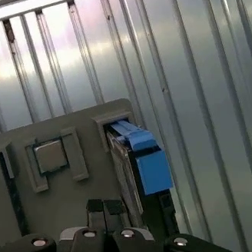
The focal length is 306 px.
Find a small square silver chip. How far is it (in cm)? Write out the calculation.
Position in the image: (49, 155)
Edge pixels: (46, 142), (55, 170)
Span in pixels = √((55 - 46)² + (170 - 142)²) = 29 px
Actual span ≈ 3.4 cm
Distance from the camera = focal length × actual span / span in pixels = 306 × 3.4 / 29 = 35.9 cm
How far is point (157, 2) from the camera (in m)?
0.37
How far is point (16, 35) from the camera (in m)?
0.36
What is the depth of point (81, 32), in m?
0.37
